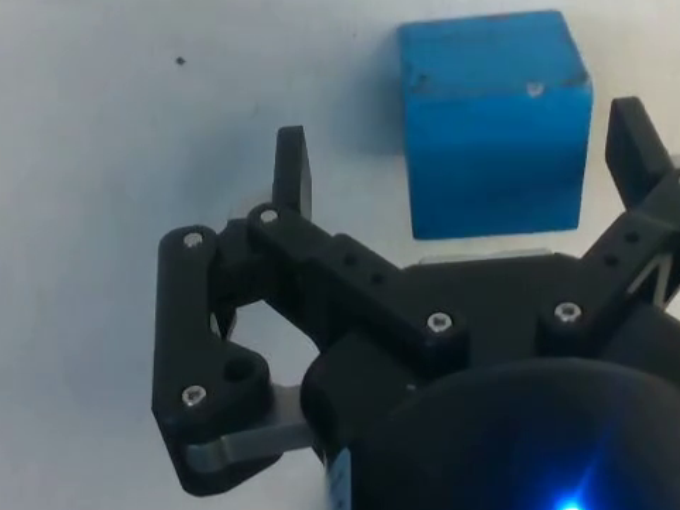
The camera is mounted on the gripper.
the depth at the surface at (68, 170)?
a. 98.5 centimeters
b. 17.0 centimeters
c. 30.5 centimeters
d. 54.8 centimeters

c.

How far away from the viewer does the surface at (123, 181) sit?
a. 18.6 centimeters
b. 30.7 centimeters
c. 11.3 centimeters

b.

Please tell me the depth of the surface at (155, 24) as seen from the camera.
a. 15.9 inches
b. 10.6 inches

b.

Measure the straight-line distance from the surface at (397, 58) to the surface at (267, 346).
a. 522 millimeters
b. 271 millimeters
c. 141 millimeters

c.

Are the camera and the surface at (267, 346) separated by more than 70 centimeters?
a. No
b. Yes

a.

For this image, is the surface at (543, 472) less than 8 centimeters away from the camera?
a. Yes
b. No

b.

